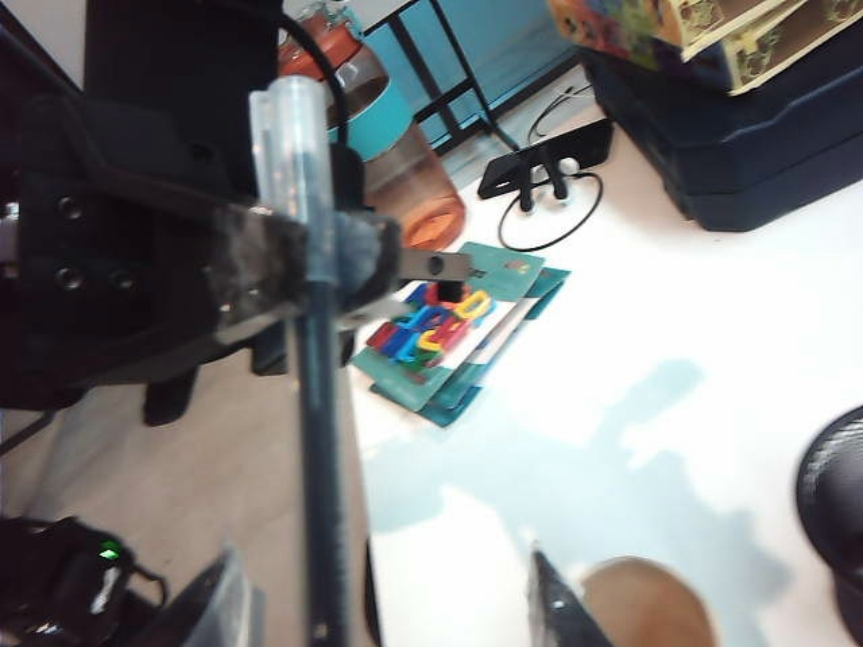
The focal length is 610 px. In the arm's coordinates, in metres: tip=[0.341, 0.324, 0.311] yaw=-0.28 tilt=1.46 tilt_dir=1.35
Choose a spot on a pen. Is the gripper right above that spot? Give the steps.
Pen: at (321, 446)
Going straight down, the gripper lands at: (382, 559)
Gap right in the image ≈ -0.002 m
Gap up in the image ≈ 0.010 m
Image right, in the arm's axes = (cos(yaw), sin(yaw)) = (cos(-0.28), sin(-0.28)) = (0.961, -0.276)
Image up, in the arm's axes = (-sin(yaw), cos(yaw)) = (0.276, 0.961)
Move = gap right * image right + gap up * image up = -0.002 * (0.961, -0.276) + 0.010 * (0.276, 0.961) = (0.001, 0.010) m
Goal = tip + move = (0.341, 0.324) + (0.001, 0.010) = (0.342, 0.334) m
Length of the move = sqrt(0.001^2 + 0.010^2) = 0.010 m
Lined up (within 0.02 m)? 0.010 < 0.02, so yes
